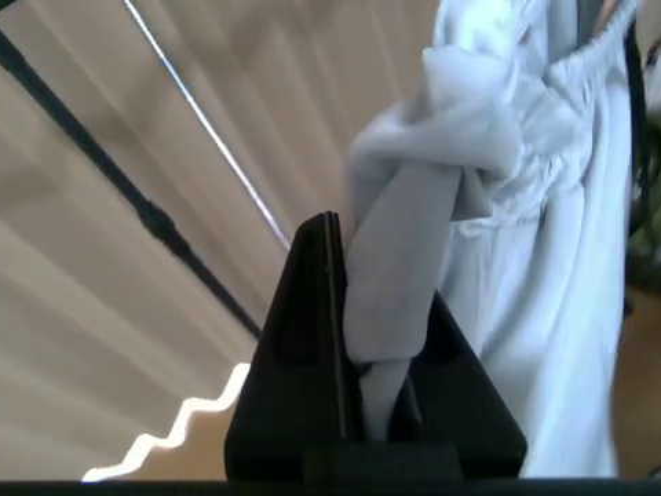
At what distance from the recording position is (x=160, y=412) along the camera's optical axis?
1184mm

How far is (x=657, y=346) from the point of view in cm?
107.1

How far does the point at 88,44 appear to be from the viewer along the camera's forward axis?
613 millimetres

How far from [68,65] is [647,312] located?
4.353 ft

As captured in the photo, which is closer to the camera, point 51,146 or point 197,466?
point 51,146

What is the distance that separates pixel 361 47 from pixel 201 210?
1.418 feet

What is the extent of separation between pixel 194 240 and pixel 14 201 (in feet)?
1.064

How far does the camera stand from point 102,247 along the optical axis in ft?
2.618

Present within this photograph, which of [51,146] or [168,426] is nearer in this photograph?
[51,146]

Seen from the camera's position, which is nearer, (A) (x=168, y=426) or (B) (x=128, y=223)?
(B) (x=128, y=223)

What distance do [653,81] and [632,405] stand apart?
70.1 cm

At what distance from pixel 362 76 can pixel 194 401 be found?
0.949 m

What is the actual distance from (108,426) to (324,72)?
1.010 meters

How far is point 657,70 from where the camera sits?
93.3 centimetres

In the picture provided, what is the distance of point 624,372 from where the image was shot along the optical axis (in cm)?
105.3

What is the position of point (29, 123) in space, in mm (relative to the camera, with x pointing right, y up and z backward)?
(-443, 183, -630)

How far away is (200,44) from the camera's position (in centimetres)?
68.1

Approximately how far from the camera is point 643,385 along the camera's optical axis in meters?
1.034

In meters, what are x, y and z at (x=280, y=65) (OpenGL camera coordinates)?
(-0.090, 0.317, -0.770)

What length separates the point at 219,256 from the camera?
969 mm

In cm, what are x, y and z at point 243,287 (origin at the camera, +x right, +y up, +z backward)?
(-21.2, -9.3, -105.5)
